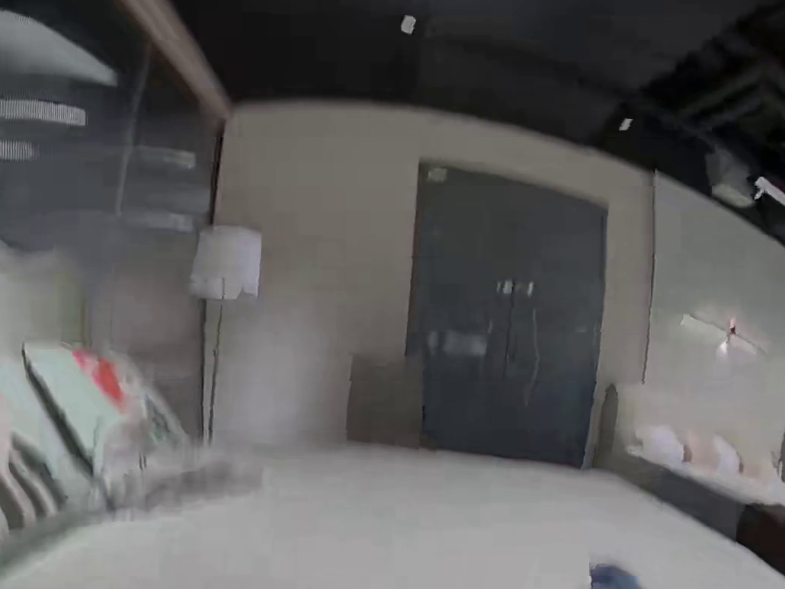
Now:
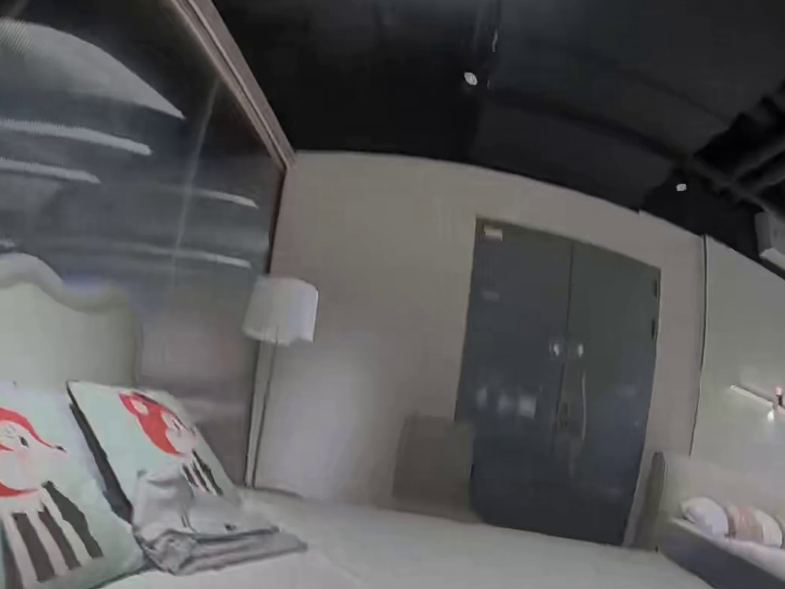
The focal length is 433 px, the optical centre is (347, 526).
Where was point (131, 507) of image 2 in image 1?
[92, 456]
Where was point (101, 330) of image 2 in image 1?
[50, 293]
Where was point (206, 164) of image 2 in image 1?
[144, 126]
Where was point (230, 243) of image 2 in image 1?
[171, 201]
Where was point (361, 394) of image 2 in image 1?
[311, 339]
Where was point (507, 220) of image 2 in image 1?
[451, 162]
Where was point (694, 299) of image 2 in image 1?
[644, 235]
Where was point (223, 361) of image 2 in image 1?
[170, 315]
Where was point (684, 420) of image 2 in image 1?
[636, 352]
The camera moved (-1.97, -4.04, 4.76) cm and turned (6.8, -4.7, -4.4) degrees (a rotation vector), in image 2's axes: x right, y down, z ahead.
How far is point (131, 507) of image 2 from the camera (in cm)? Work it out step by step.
Same point in image 1: (92, 456)
Lens distortion: too large to triangulate
Depth by eye ≈ 80.6 cm
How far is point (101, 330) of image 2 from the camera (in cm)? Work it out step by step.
Same point in image 1: (50, 293)
Lens distortion: too large to triangulate
Depth by eye ≈ 114.8 cm
